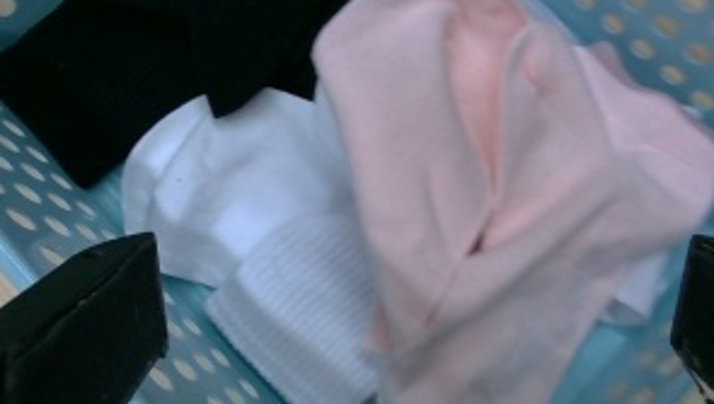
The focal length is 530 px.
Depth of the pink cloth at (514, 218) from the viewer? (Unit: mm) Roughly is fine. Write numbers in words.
One hundred eighty-one millimetres

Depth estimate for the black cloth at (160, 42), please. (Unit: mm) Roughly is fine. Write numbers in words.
Two hundred twenty-three millimetres

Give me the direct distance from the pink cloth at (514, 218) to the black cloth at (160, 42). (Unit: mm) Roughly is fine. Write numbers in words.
One hundred sixty millimetres

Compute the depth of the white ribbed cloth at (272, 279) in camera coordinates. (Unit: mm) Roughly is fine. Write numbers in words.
One hundred ninety-three millimetres

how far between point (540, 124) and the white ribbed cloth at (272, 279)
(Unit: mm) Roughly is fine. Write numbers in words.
One hundred eleven millimetres

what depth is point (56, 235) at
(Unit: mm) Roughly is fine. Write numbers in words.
One hundred fifty-eight millimetres

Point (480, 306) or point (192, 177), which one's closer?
Point (480, 306)

